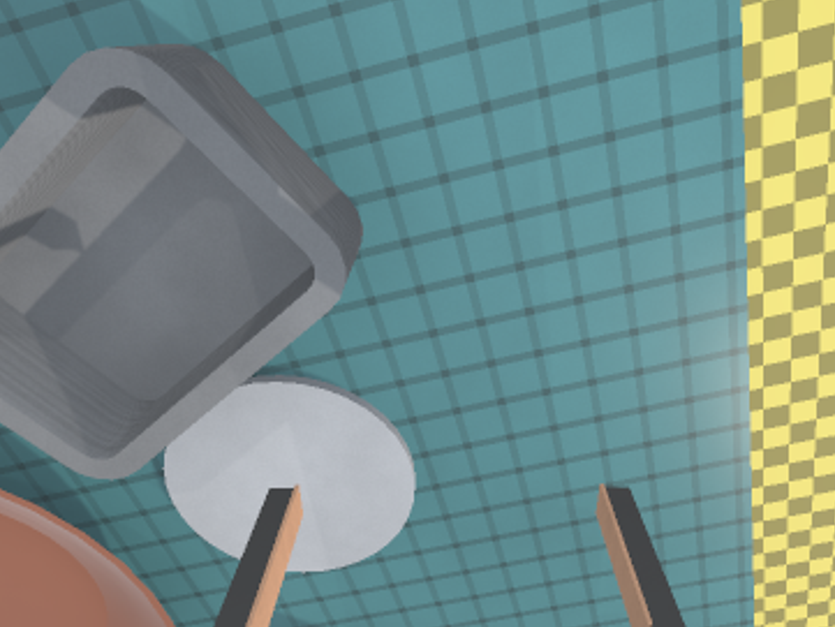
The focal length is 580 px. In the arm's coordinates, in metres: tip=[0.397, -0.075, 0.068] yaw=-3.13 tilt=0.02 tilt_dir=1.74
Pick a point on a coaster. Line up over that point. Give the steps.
Coaster: pixel (287, 450)
Spot straight below the gripper: (449, 377)
Error right in the image ≈ -0.054 m
Error up in the image ≈ -0.026 m
Image right, in the arm's axes = (cos(yaw), sin(yaw)) = (cos(-3.13), sin(-3.13)) = (-1.000, -0.012)
Image up, in the arm's axes = (-sin(yaw), cos(yaw)) = (0.012, -1.000)
Move = error right · image right + error up · image up = -0.054 · (-1.000, -0.012) + (-0.026) · (0.012, -1.000) = (0.054, 0.027) m
New position = tip + move = (0.397, -0.075) + (0.054, 0.027) = (0.451, -0.048) m
Length of the move = √(0.054² + 0.027²) = 0.060 m
Lined up already (within 0.02 m)? 0.060 ≥ 0.02, so no
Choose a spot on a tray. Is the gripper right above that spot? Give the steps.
Tray: pixel (126, 260)
Spot straight below the gripper: (449, 377)
Error right in the image ≈ -0.092 m
Error up in the image ≈ 0.042 m
Image right, in the arm's axes = (cos(yaw), sin(yaw)) = (cos(-3.13), sin(-3.13)) = (-1.000, -0.012)
Image up, in the arm's axes = (-sin(yaw), cos(yaw)) = (0.012, -1.000)
Move = error right · image right + error up · image up = -0.092 · (-1.000, -0.012) + 0.042 · (0.012, -1.000) = (0.093, -0.041) m
New position = tip + move = (0.397, -0.075) + (0.093, -0.041) = (0.490, -0.116) m
Length of the move = √(0.093² + (-0.041)²) = 0.102 m
Lined up (within 0.02 m)? 0.102 ≥ 0.02, so no
